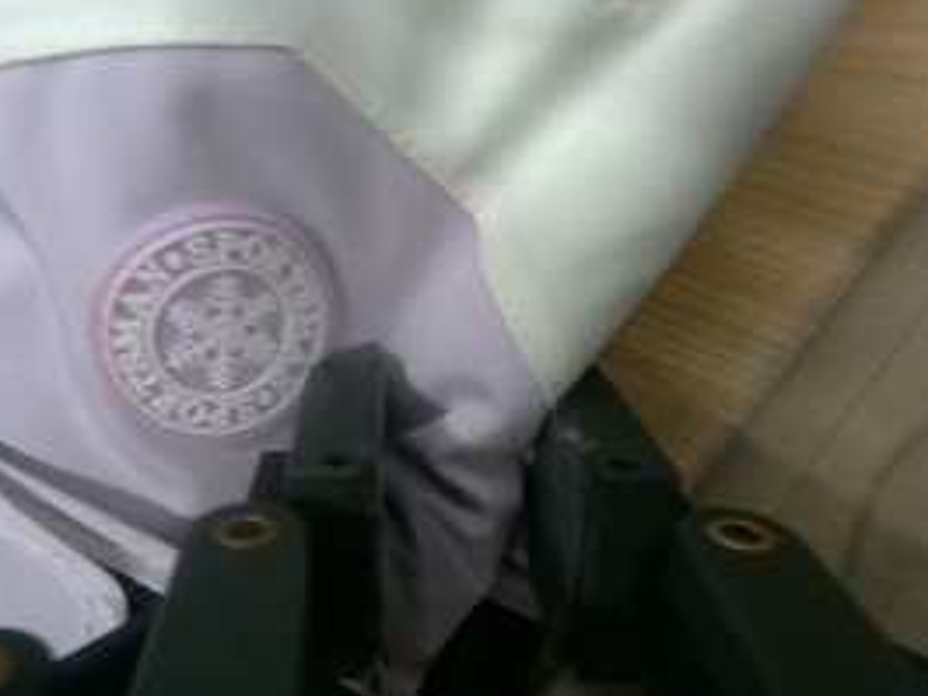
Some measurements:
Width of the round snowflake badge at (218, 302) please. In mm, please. 28 mm
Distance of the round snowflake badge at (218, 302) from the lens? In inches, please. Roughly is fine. 4 in
